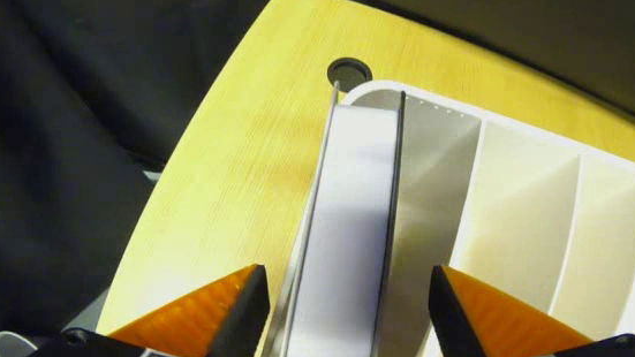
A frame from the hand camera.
Prompt: Given 20 cm, is the spot at 156,206 nearer the camera than that? (Y/N)
Response: N.

Prompt: Okay, the spot at 494,82 versus the spot at 479,19: which one's closer to the camera? Use a full sentence.
Response: Weighing the spot at 494,82 against the spot at 479,19 for camera distance, the nearer is the spot at 479,19.

Prompt: How far back from the lens is the spot at 68,35? Tell me briefly.
Response: The camera depth at the spot at 68,35 is 36.1 cm.

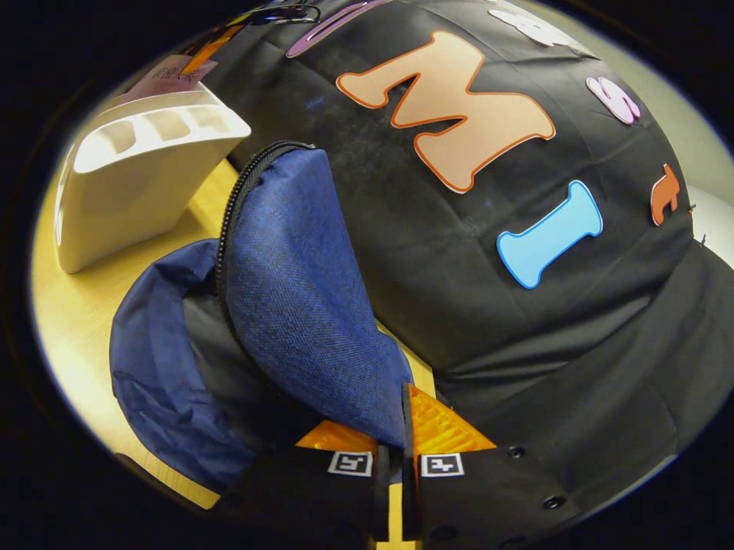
Prompt: Given 20 cm, is the spot at 287,123 nearer the camera than that? (Y/N)
Response: N.

Prompt: Okay, the spot at 516,140 versus the spot at 280,134: which one's closer to the camera? Use a full sentence.
Response: Weighing the spot at 516,140 against the spot at 280,134 for camera distance, the nearer is the spot at 516,140.

Prompt: How far back from the lens is the spot at 594,311? Tell me briefly.
Response: The camera depth at the spot at 594,311 is 49.2 cm.

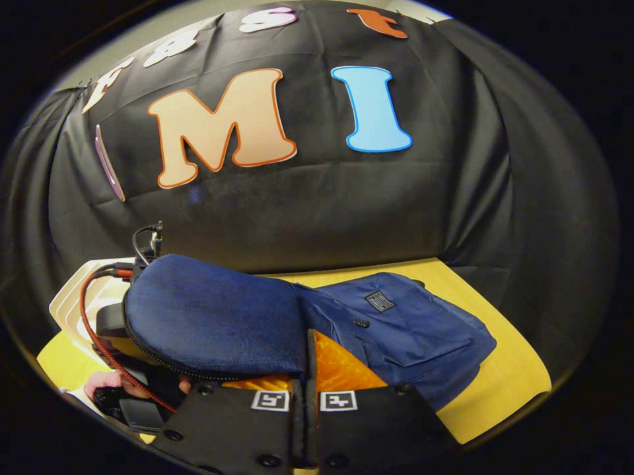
Prompt: Given 39 cm, is the spot at 457,232 nearer the camera than that? (Y/N)
Response: N.

Prompt: Okay, the black cloth wall at 312,211 versus the spot at 303,336: which one's closer to the camera? Use a full sentence.
Response: Weighing the black cloth wall at 312,211 against the spot at 303,336 for camera distance, the nearer is the spot at 303,336.

Prompt: How far back from the lens is the spot at 430,144? Tell me briefly.
Response: The camera depth at the spot at 430,144 is 47.2 cm.

